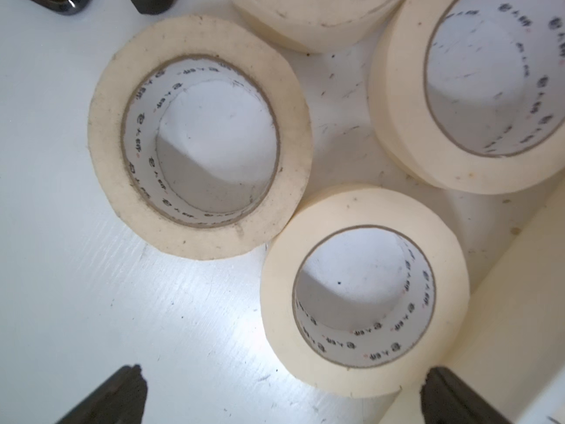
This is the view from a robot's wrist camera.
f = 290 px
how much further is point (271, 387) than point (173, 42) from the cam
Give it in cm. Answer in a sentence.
Compared with point (173, 42), point (271, 387) is farther from the lens by 6.7 cm.
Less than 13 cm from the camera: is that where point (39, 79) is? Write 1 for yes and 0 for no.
0
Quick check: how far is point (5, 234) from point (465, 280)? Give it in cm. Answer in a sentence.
The distance from point (5, 234) to point (465, 280) is 28.9 cm.
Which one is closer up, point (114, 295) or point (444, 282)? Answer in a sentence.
Between point (114, 295) and point (444, 282), the one more in the foreground is point (444, 282).
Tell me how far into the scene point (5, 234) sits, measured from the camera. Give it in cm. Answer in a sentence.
Measured from the camera, point (5, 234) is 19.6 cm away.
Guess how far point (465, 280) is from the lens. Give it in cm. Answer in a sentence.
In camera coordinates, point (465, 280) has a depth of 16.0 cm.
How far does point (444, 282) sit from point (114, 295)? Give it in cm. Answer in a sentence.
Measured point to point, point (114, 295) and point (444, 282) are 21.0 cm apart.
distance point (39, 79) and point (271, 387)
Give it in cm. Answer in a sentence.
The straight-line distance between point (39, 79) and point (271, 387) is 24.2 cm.
